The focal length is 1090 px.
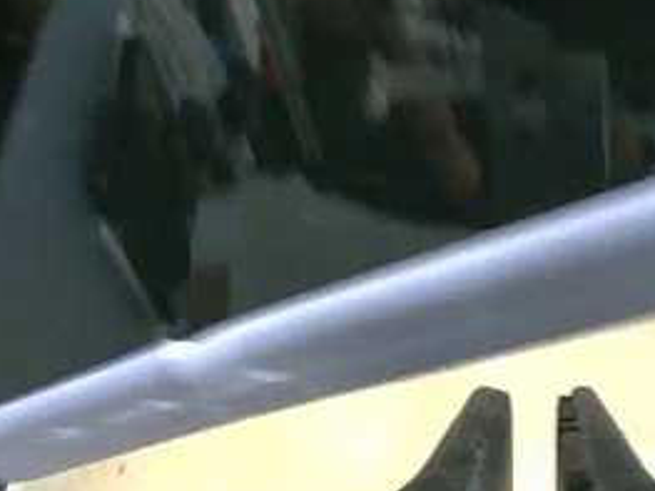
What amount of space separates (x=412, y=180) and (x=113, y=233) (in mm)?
43

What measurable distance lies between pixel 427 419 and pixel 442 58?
0.920ft

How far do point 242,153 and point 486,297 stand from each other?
0.120 ft

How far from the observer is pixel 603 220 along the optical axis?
2.49 inches

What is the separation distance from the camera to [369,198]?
8.3cm

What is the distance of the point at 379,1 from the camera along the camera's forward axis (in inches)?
3.70

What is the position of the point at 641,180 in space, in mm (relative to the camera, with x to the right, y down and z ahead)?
(19, -4, 63)

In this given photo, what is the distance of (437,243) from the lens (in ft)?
0.242

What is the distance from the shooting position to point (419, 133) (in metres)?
0.082

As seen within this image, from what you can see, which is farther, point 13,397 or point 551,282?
point 13,397

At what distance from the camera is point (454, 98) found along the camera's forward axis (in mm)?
80

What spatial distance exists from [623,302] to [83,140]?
0.257ft

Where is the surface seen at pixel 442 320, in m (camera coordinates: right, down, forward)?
(0.008, 0.005, 0.074)

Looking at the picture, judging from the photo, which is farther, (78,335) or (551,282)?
(78,335)

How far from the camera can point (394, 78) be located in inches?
3.43

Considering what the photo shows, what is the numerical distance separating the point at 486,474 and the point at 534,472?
9.61 inches

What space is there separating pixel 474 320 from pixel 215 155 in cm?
3.9

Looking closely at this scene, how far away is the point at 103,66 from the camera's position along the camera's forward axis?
0.441ft

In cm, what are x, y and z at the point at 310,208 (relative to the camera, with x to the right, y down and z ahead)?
(-0.1, -0.3, 8.8)

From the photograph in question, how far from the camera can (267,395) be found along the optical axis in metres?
0.090
